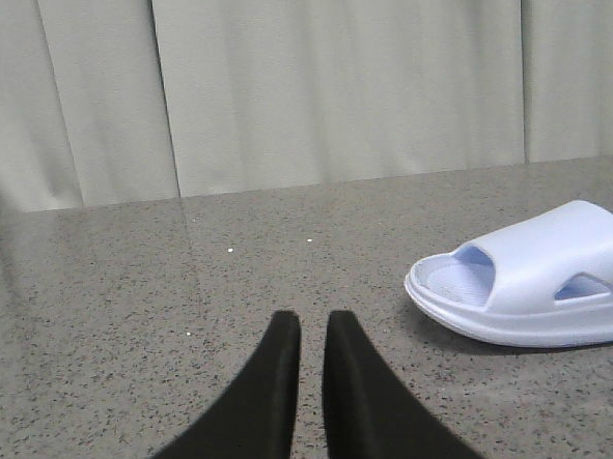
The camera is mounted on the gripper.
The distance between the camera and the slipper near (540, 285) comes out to 0.28 m.
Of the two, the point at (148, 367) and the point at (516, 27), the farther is the point at (516, 27).
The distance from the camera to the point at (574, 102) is 0.61 m.
